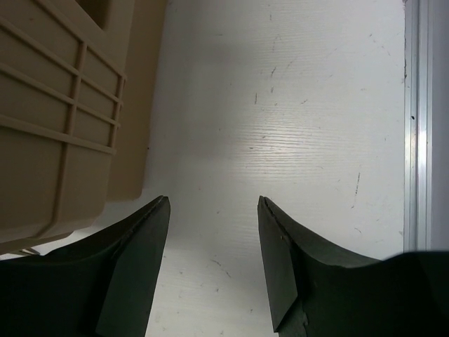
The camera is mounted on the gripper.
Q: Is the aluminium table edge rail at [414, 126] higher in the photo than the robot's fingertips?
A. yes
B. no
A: A
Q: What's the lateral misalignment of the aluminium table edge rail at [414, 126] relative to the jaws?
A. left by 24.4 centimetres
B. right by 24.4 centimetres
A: B
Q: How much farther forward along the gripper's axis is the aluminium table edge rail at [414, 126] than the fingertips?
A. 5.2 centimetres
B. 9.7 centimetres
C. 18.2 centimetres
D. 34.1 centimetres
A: C
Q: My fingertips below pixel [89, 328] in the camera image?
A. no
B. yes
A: A
